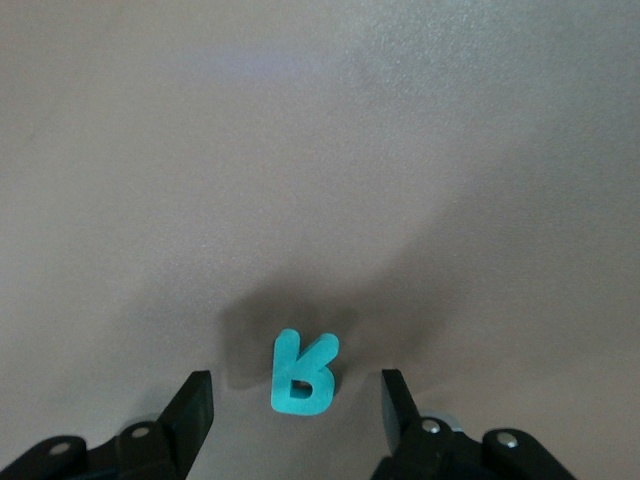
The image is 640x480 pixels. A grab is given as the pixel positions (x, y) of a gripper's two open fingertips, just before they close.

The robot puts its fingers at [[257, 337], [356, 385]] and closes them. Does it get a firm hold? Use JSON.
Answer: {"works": true}

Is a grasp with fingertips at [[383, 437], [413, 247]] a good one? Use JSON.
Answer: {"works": false, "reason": "misses"}

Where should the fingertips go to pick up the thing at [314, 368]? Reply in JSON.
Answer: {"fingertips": [[250, 361], [363, 378]]}

